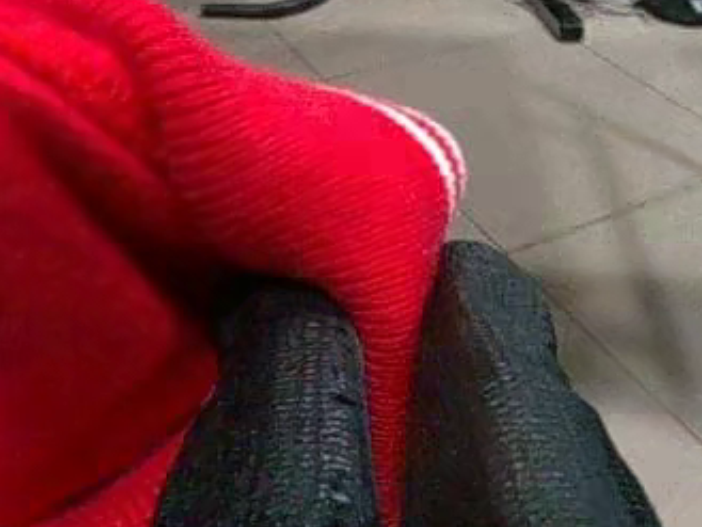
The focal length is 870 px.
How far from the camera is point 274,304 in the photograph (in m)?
0.076

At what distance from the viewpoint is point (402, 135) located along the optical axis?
8.5cm

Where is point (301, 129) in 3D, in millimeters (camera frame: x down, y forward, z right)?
(-12, 78, -5)

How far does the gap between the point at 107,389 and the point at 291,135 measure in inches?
1.20

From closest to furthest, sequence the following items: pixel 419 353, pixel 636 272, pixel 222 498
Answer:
pixel 222 498 → pixel 419 353 → pixel 636 272

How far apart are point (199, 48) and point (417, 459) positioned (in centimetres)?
4.2

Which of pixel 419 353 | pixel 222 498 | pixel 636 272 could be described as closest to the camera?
pixel 222 498

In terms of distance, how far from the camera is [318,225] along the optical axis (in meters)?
0.076

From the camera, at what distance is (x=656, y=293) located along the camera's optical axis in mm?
1160

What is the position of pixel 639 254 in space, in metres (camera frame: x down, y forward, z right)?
(-0.013, 1.215, 0.396)

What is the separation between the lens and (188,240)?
79mm

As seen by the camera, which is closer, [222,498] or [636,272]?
[222,498]

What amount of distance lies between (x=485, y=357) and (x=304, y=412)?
17mm

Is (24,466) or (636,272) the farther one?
(636,272)

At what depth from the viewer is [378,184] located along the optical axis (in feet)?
0.261

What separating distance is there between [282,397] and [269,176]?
0.020 meters

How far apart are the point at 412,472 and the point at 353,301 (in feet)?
0.050

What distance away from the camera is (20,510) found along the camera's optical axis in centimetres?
8.6

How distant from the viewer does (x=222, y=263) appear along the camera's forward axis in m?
0.080

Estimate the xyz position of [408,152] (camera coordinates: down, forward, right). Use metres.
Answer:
(-0.011, 0.084, 0.006)

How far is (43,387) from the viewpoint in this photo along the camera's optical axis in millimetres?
81

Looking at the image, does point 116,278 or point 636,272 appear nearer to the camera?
point 116,278

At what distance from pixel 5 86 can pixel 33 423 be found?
3.3 cm
